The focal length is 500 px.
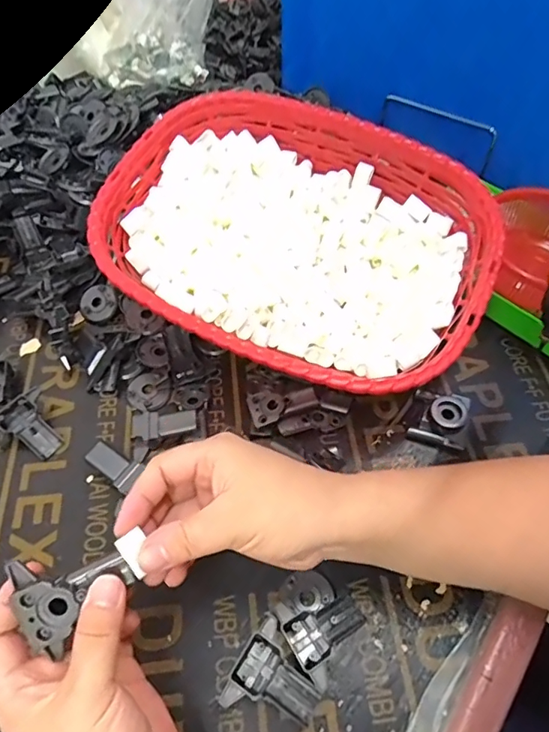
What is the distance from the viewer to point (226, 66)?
2.292ft

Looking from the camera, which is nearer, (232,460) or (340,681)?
(232,460)

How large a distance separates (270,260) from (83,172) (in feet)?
0.884

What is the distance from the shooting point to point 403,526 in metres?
0.289

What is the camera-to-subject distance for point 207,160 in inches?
20.06

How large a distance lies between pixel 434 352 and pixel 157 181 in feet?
1.046

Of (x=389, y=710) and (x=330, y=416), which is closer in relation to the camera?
(x=389, y=710)

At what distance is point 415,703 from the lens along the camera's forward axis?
0.330 meters

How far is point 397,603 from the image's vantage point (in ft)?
1.197

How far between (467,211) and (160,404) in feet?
1.114

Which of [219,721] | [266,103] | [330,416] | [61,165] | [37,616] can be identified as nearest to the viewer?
[37,616]

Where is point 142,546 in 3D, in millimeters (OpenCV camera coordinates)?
(-72, 99, 274)

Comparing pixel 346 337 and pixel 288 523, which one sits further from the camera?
pixel 346 337

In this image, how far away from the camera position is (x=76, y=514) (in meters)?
0.406

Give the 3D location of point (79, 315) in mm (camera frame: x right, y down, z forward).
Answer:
(-205, -53, 525)

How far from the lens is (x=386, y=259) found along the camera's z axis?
0.492m

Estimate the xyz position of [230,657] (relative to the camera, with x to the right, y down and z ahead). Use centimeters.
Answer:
(-3.0, 20.1, 34.5)

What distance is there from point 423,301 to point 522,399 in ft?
0.424

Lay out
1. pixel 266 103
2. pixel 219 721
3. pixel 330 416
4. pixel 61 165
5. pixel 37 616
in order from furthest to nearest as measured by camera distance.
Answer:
pixel 61 165, pixel 266 103, pixel 330 416, pixel 219 721, pixel 37 616

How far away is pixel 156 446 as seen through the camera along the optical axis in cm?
43.2

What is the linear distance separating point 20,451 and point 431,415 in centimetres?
36.0

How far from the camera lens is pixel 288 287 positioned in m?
0.480

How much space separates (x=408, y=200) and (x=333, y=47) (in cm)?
27.7
